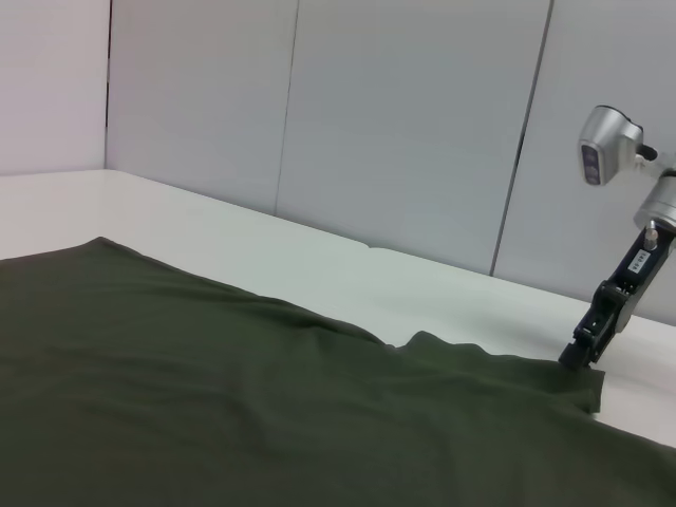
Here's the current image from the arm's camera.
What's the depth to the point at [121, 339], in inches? 22.3 in, roughly.
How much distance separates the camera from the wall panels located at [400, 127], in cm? It's roughly 95.1 cm from the lens.
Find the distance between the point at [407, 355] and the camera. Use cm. Roughly 60.4 cm from the viewpoint.
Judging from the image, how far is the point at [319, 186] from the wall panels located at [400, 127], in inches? About 6.7 in apart.
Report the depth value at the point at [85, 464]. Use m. Looks like 0.398 m.
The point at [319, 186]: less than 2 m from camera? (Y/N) Y.
